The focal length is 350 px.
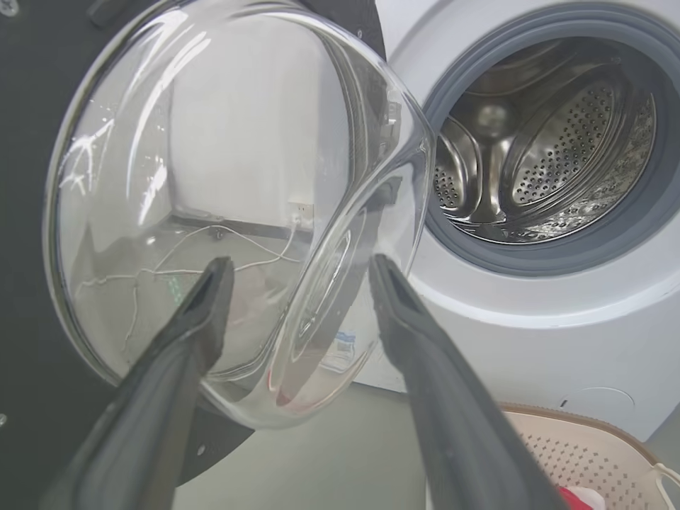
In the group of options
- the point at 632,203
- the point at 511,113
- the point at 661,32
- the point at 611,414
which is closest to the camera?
the point at 661,32

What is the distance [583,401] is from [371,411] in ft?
1.18

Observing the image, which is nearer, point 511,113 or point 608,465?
point 608,465

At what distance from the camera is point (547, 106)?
2.490 ft

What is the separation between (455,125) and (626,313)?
1.607 ft

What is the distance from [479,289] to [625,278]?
0.19 meters

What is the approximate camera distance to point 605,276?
1.705 ft

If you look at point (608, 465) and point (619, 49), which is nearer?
point (619, 49)

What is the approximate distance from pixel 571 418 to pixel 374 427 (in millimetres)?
314

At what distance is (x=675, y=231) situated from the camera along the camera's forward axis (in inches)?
18.60

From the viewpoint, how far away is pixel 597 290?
530mm

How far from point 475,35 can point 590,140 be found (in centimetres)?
53.0

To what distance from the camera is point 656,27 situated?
1.204 ft

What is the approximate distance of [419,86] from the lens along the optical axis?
44.2 centimetres

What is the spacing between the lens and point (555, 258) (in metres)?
0.52

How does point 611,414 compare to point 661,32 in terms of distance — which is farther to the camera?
point 611,414

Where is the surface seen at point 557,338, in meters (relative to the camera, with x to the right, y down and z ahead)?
(0.333, 0.128, 0.562)

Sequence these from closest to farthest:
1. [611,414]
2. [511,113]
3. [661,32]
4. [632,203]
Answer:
[661,32], [632,203], [611,414], [511,113]

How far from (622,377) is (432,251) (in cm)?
36.6

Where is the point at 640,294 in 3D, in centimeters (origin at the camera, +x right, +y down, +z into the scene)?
(42.3, 5.5, 51.6)

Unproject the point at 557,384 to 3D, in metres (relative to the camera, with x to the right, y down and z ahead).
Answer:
(0.360, 0.216, 0.607)

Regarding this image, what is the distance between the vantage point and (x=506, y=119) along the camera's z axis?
0.79 m

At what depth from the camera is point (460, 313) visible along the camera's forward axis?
57.2cm
